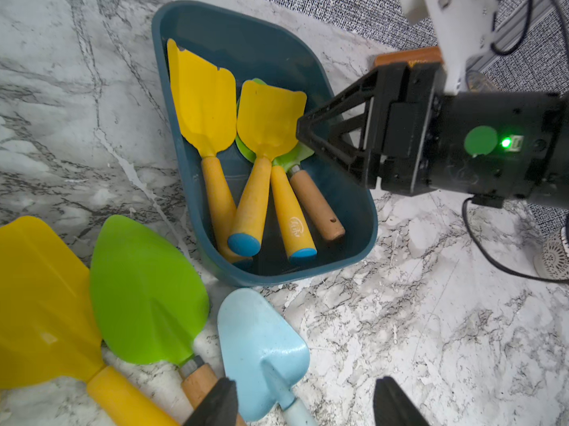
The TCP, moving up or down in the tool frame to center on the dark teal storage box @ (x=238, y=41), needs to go 0.13m up.
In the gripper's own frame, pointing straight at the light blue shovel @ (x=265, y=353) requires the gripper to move down.
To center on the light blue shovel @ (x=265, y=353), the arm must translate left.
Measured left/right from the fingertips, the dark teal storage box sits 0.06m left.
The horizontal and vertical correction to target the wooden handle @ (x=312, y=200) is 0.01m right and 0.00m up.
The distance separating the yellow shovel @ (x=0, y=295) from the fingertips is 0.19m.
